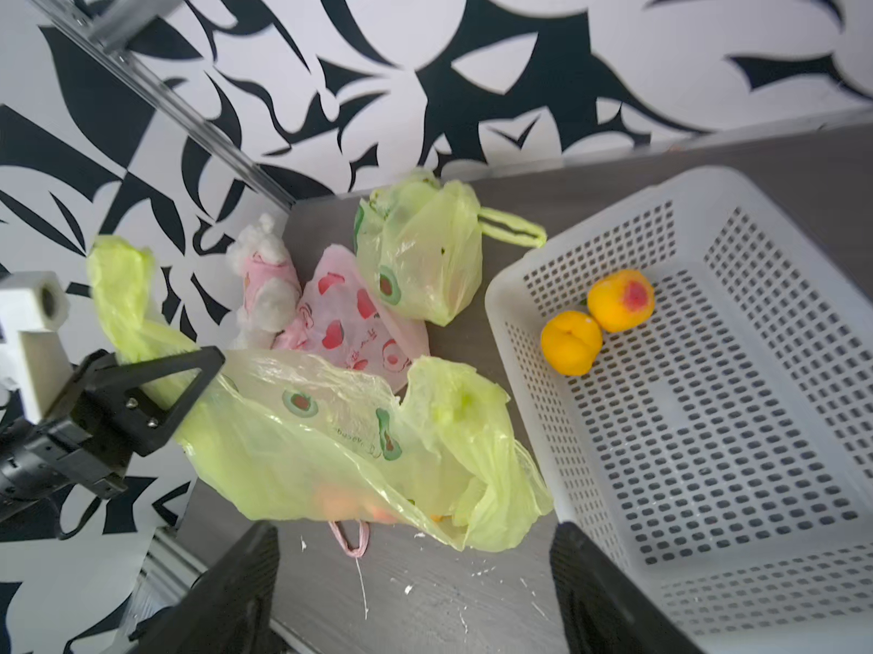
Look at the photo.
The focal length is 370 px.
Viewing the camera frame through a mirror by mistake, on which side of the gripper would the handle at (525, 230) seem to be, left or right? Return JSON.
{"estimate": "left"}

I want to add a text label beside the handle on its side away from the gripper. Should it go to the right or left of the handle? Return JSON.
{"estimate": "right"}

